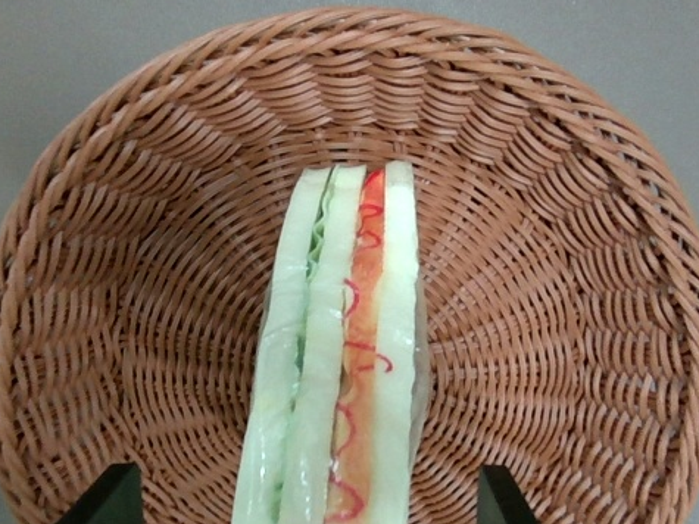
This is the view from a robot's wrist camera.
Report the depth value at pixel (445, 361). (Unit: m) about 0.26m
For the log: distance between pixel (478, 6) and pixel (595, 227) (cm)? about 11cm
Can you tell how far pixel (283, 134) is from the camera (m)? about 0.24m
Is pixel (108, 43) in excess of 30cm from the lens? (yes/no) no
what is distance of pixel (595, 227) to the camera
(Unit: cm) about 23cm
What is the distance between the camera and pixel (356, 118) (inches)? about 9in
